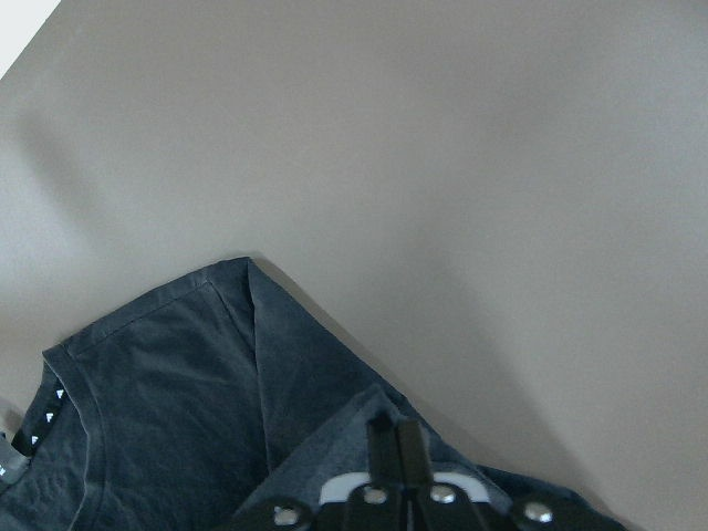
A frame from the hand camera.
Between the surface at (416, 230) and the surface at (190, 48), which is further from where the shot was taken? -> The surface at (190, 48)
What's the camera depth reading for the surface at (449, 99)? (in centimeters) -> 35.8 cm
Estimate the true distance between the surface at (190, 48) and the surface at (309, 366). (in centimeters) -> 27.6 cm
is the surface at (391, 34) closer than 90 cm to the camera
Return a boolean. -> True
